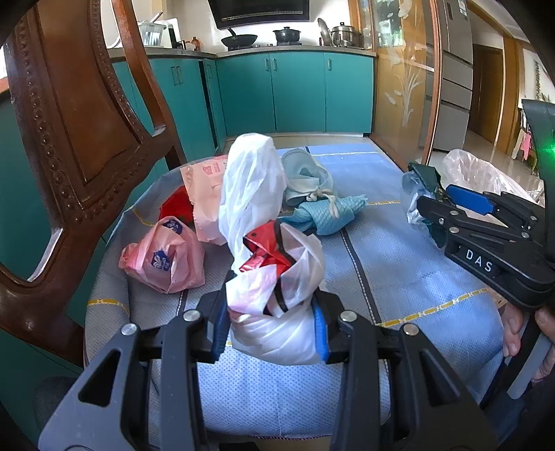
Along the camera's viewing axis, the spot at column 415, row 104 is 90.2 centimeters out.
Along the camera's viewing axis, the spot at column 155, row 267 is 16.1 centimeters out.
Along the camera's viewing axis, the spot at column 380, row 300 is 15.6 centimeters out.
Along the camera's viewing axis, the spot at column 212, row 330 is 7.2 centimeters out.
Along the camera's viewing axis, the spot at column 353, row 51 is 117.6 centimeters out.
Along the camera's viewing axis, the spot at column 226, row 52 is 123.5 centimeters out.
